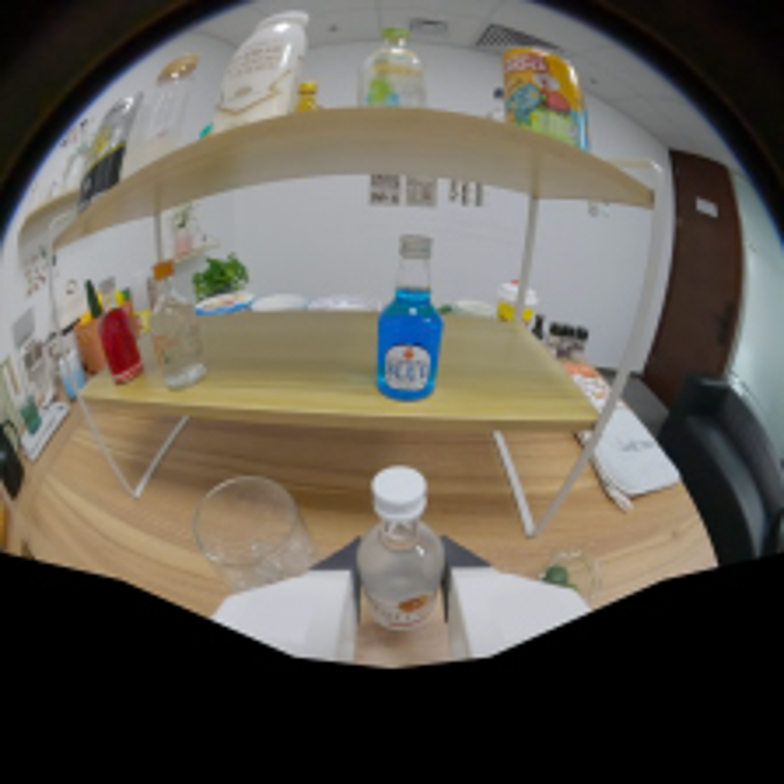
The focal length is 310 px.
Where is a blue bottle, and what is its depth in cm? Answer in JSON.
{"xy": [411, 327], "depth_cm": 16.8}
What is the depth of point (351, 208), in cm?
162.4
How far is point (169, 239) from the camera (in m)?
1.027
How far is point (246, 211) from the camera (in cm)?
158.9
